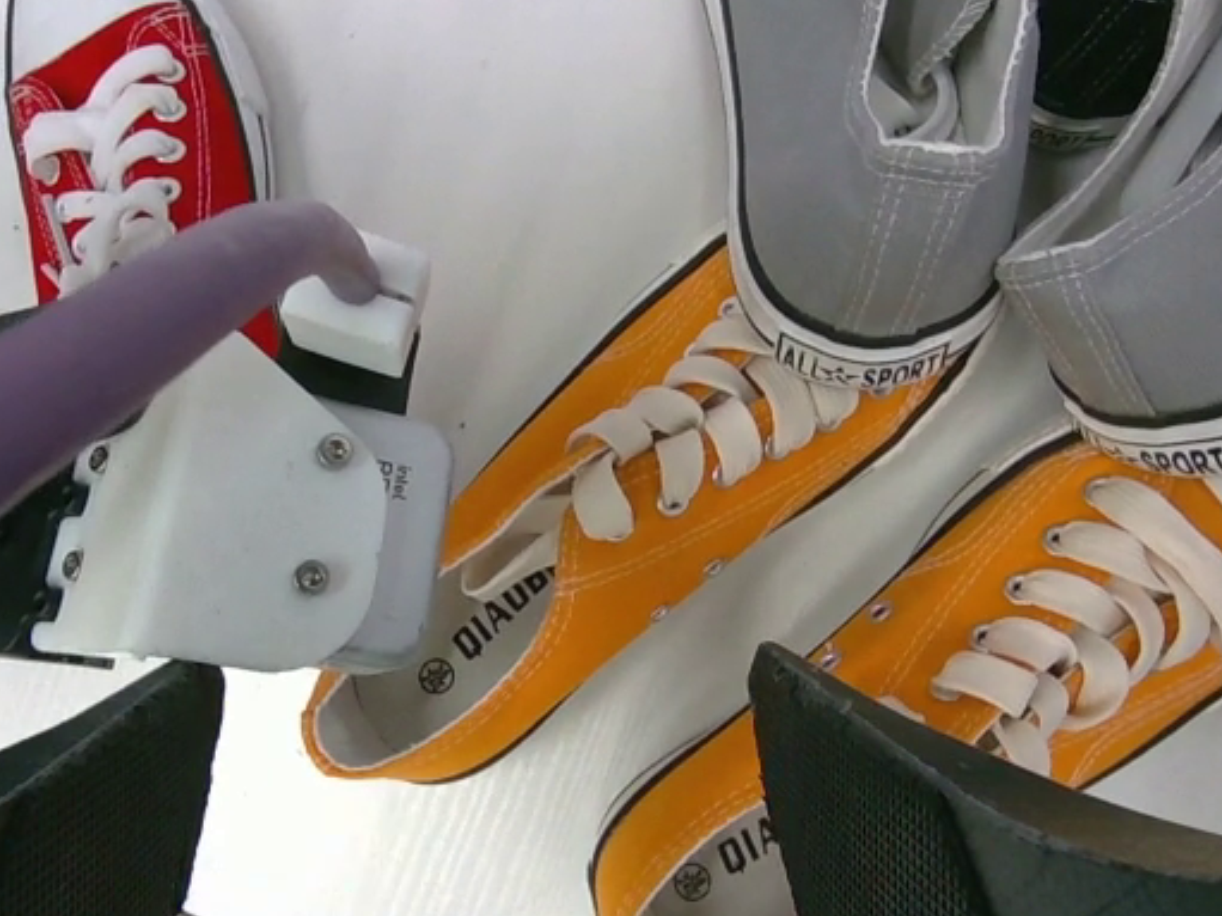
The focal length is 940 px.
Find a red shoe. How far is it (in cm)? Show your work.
Location: (139, 108)
Edges: (13, 132), (261, 92)
Span in the image = sqrt((261 - 13)^2 + (132 - 92)^2) = 251 px
Physical span: about 9.0 cm
Distance from the camera = focal length * physical span / span in the image = 940 * 9.0 / 251 = 33.7 cm
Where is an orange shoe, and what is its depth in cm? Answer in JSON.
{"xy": [1079, 611], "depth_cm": 23.4}
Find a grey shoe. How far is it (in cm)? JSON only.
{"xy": [876, 72], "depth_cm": 22.9}
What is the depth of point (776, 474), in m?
0.25
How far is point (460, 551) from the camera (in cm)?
25.8
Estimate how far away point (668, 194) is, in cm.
31.1
